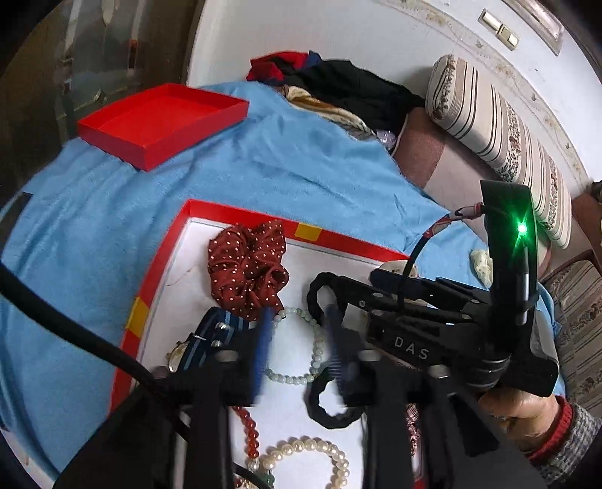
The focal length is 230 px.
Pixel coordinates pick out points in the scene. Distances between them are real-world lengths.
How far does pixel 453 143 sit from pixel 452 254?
1.060ft

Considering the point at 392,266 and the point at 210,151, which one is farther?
the point at 210,151

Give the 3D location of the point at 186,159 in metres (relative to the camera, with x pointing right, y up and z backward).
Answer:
(-0.153, 0.123, -0.266)

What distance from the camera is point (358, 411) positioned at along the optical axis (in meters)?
0.15

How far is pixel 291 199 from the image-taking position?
0.29 m

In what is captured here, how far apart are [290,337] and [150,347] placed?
0.11 m

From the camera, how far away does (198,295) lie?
17.2 centimetres

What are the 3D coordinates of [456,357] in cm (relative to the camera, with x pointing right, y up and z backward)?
(7.3, -4.9, -8.1)

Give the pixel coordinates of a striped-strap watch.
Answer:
(205, 339)

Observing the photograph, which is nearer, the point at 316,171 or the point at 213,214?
the point at 213,214

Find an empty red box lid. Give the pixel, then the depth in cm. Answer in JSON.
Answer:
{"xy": [162, 120], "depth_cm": 30.4}

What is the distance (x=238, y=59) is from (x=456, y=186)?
0.90m

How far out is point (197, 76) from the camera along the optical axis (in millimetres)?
701

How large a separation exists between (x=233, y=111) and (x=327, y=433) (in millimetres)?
437

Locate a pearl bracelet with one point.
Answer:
[300, 447]

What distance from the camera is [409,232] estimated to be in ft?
1.16

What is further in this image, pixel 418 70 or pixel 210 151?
pixel 418 70

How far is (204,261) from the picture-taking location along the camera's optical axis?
19.3 centimetres

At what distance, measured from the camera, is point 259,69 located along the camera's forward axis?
583mm

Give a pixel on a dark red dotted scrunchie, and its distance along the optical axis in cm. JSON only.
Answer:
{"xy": [247, 269], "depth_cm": 17.2}

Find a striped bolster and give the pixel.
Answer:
(500,139)

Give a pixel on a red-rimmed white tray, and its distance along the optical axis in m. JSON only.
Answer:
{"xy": [339, 241], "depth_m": 0.243}

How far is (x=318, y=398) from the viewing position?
14.9 centimetres
